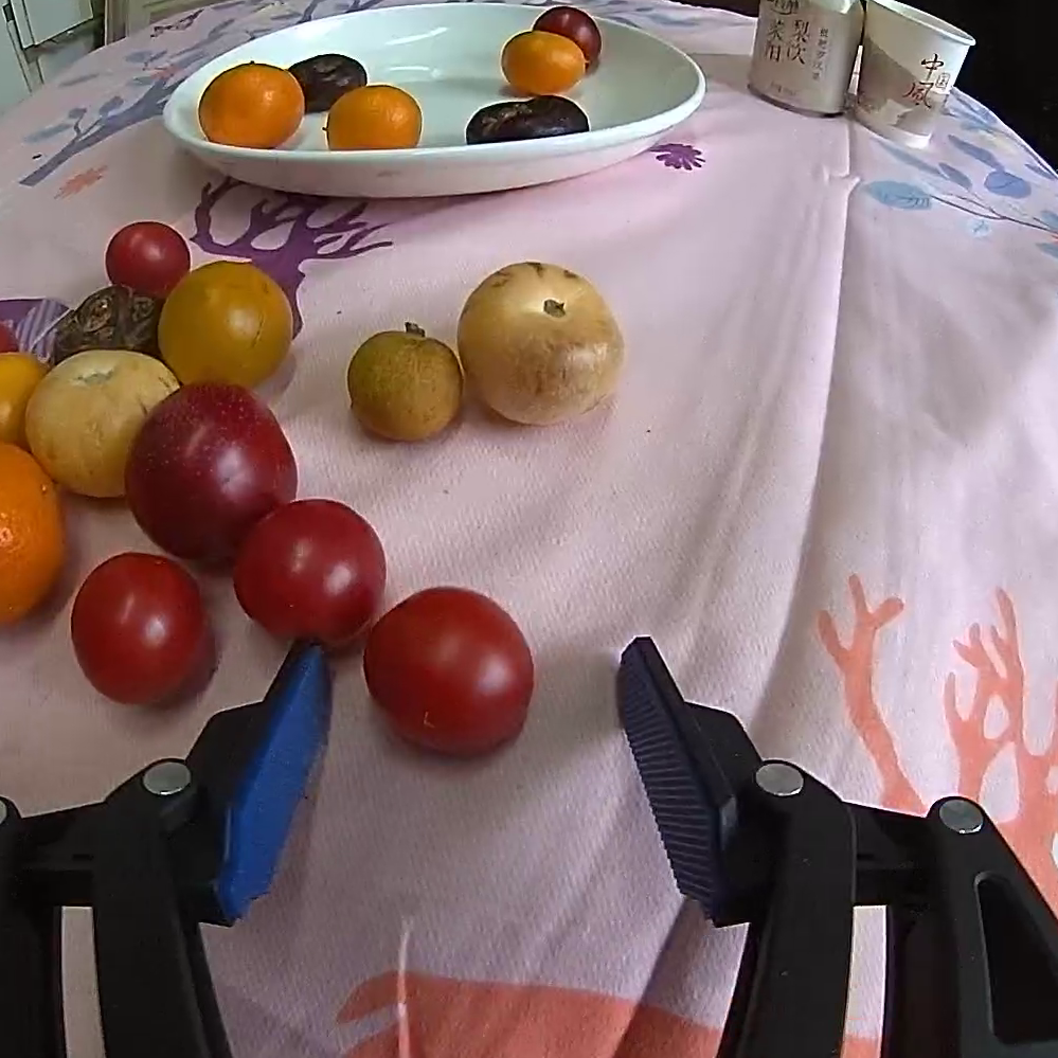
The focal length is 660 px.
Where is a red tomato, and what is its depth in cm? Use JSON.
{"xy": [446, 662], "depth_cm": 10.5}
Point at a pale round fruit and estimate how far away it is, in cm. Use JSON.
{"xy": [539, 341], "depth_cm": 14.5}
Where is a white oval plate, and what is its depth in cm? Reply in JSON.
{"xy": [440, 55], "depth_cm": 32.6}
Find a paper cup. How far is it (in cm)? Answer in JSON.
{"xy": [910, 55], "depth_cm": 24.2}
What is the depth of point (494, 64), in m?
0.32
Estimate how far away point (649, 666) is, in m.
0.10
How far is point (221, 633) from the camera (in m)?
0.13
